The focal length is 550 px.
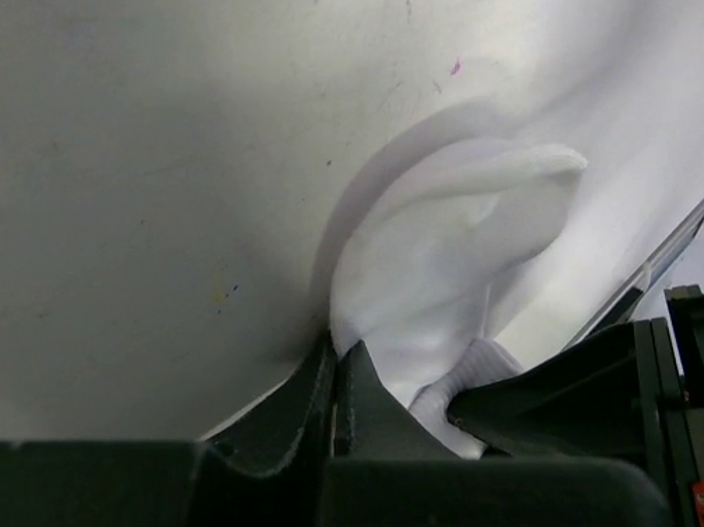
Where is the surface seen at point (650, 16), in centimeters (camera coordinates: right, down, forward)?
(10.7, -8.9, 19.5)

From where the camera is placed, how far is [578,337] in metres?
0.443

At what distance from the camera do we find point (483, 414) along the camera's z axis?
200mm

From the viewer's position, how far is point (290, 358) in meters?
0.142

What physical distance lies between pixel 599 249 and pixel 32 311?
1.059 feet

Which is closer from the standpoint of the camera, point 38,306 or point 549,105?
point 38,306

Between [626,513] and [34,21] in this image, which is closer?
[626,513]

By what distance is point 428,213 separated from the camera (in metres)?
0.141

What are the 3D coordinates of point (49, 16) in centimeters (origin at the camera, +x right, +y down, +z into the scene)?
(-3.5, -2.9, 6.5)

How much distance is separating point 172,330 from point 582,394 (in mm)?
137

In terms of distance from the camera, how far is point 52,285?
3.26 inches

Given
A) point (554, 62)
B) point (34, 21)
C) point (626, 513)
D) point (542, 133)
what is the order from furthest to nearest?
point (542, 133) > point (554, 62) > point (34, 21) > point (626, 513)

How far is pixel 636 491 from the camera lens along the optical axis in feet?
0.105

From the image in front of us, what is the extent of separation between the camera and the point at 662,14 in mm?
203

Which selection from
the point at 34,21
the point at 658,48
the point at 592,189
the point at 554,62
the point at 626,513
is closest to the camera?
the point at 626,513

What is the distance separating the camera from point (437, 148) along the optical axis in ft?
0.461

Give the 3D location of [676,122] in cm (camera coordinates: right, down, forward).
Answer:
(18.2, -7.9, 30.3)

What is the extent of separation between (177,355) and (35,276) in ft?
0.120

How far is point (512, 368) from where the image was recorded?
0.224 m

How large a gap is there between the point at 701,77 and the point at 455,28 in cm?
24.3

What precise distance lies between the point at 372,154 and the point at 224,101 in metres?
0.042

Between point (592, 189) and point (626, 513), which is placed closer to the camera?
point (626, 513)
